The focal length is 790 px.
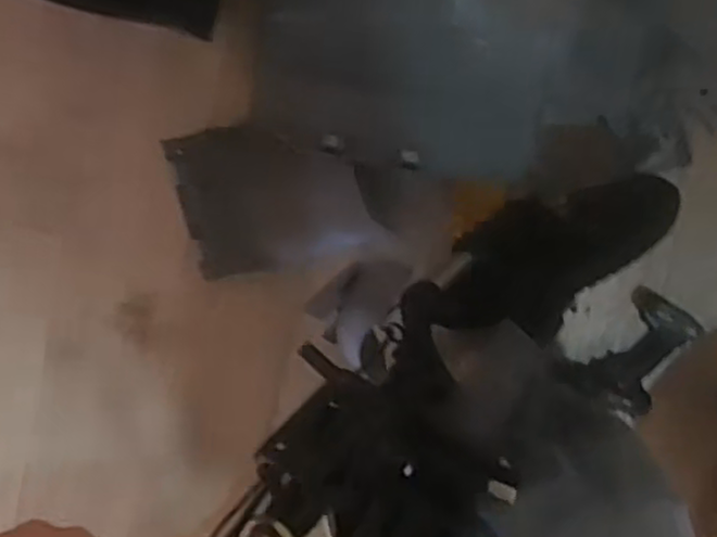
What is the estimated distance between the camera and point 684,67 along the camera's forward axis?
119.4 centimetres

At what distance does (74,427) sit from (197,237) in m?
0.43

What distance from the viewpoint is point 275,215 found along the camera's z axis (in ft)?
4.09

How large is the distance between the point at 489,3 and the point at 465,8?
0.112ft

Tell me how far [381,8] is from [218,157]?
1.049 ft

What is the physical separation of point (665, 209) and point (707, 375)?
499 mm

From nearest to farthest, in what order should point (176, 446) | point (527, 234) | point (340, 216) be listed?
1. point (527, 234)
2. point (340, 216)
3. point (176, 446)

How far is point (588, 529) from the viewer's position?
31.68 inches

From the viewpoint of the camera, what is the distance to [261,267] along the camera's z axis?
1.29m

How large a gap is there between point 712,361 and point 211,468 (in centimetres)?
88.4

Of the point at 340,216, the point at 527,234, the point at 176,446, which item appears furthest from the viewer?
the point at 176,446

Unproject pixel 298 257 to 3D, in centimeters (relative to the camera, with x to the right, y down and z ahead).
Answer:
(-9.1, -1.6, 127.8)

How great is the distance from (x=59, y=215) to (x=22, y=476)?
0.46m

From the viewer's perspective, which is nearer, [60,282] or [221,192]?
[221,192]

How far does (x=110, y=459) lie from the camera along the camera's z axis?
142.3cm

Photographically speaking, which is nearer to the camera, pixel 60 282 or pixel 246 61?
pixel 246 61

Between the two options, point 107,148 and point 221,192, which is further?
point 107,148

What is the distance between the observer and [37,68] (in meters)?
1.38

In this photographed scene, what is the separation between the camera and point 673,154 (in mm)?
1193

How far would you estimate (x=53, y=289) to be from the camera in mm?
1434

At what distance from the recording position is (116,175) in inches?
54.63

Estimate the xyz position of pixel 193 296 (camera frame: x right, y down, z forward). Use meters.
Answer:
(-0.261, 0.047, 1.335)

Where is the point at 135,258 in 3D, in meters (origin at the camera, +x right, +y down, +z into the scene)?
(-0.364, -0.014, 1.386)
